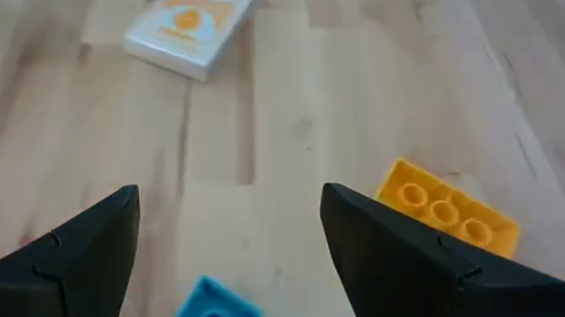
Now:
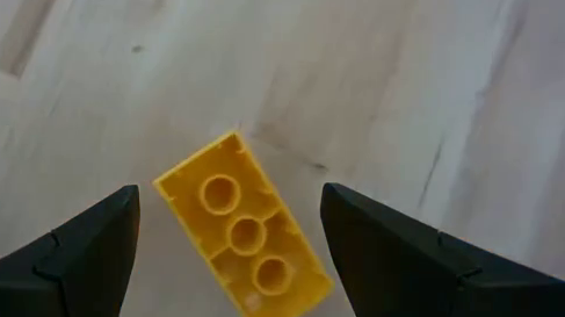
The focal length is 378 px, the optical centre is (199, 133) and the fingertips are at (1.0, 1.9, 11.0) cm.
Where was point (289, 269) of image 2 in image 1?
[483, 225]
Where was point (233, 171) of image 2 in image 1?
[412, 180]
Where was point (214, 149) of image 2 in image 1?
[394, 171]
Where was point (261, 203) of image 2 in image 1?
[440, 192]
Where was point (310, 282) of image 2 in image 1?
[502, 231]
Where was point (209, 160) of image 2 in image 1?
[396, 178]
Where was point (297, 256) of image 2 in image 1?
[481, 216]
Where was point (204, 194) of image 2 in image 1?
[405, 197]
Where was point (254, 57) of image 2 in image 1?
[376, 127]
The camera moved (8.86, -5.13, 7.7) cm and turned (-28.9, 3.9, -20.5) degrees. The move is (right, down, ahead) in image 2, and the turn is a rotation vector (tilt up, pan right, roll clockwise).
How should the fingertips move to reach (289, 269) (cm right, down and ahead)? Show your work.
Match in image 1: (483, 225)
Lens distortion: small
With the camera's turn undone = (483, 225) rotated by (28.9, -3.9, 20.5) degrees = (419, 117)
Parallax in y = 117 − 269 = -152 px
Pixels from centre = 117 − 133 = -16 px
Depth = (focal length × move down − pixels from centre × move ahead) / parallax = (378 × (-5.13) − (-16) × 7.7) / (-152) = (-1939.14 − (-123.2)) / (-152) = -1815.94 / (-152) = 11.9 cm
Right of the camera = (x − centre x) × depth / focal length = (289 − 199) × 11.9 / 378 = 2.8 cm
Down from the camera = (y − centre y) × depth / focal length = (269 − 133) × 11.9 / 378 = 4.3 cm
Offset = (right, down, depth) − fingertips = (2.8, 4.3, 11.9) − (1.0, 1.9, 11.0) = (1.8, 2.4, 0.9) cm
Would the fingertips close on that exact spot? no
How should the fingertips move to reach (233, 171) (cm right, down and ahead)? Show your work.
Match in image 1: (412, 180)
Lens distortion: small
With the camera's turn undone = (412, 180) rotated by (28.9, -3.9, 20.5) degrees = (387, 57)
Parallax in x = 387 − 233 = 154 px
Pixels from centre = 387 − 199 = 188 px
Depth = (focal length × move right − pixels from centre × move ahead) / parallax = (378 × 8.86 − 188 × 7.7) / 154 = (3349.08 − 1447.6) / 154 = 1901.48 / 154 = 12.3 cm
Right of the camera = (x − centre x) × depth / focal length = (233 − 199) × 12.3 / 378 = 1.1 cm
Down from the camera = (y − centre y) × depth / focal length = (171 − 133) × 12.3 / 378 = 1.2 cm
Offset = (right, down, depth) − fingertips = (1.1, 1.2, 12.3) − (1.0, 1.9, 11.0) = (0.1, -0.7, 1.3) cm
Would the fingertips close on that exact spot? maybe
